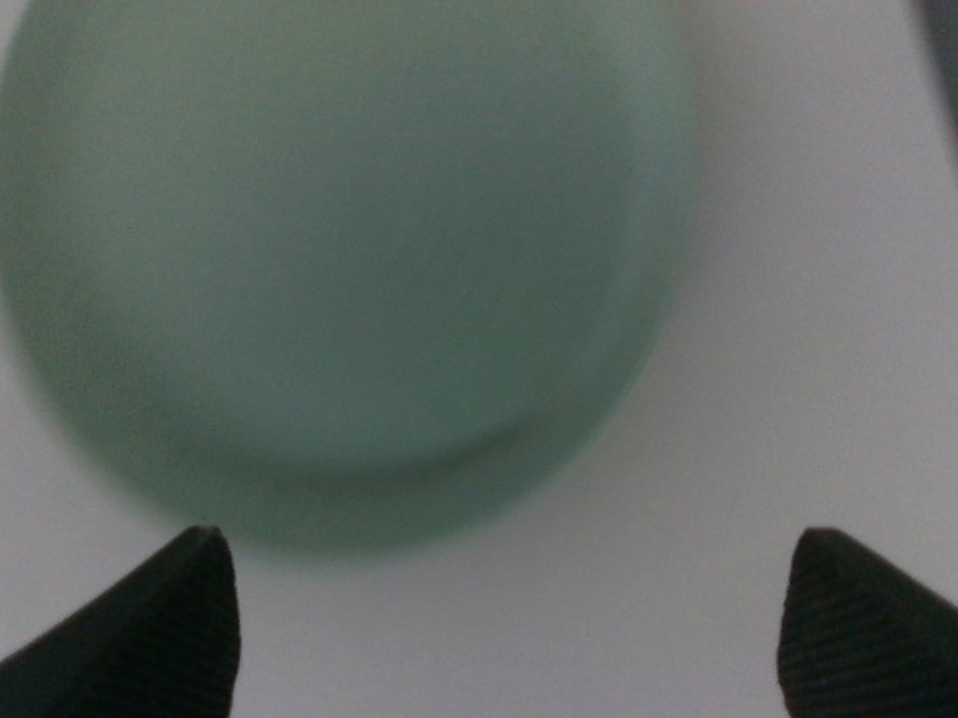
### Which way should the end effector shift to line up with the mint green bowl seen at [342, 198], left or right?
left

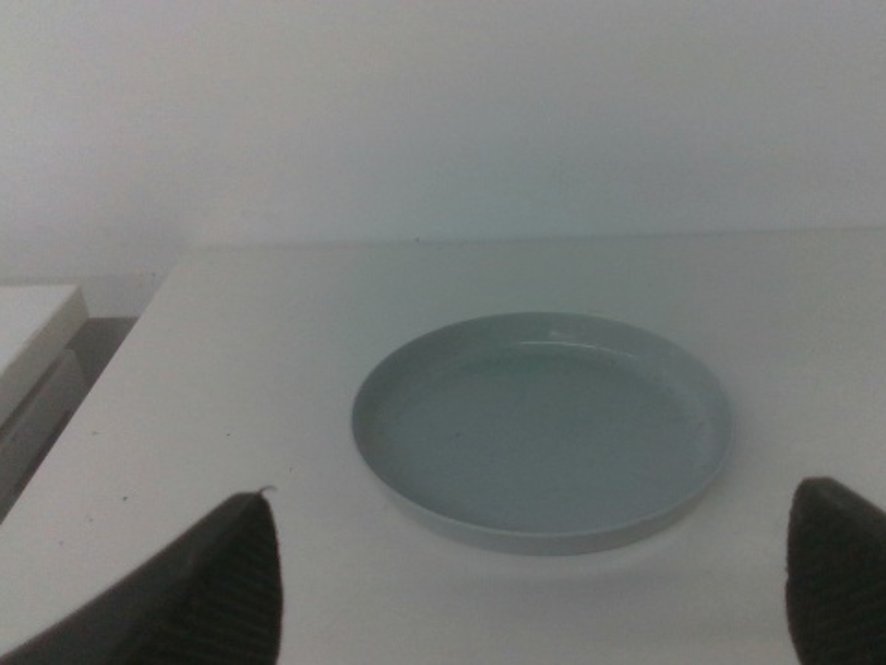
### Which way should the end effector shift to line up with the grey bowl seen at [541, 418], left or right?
right

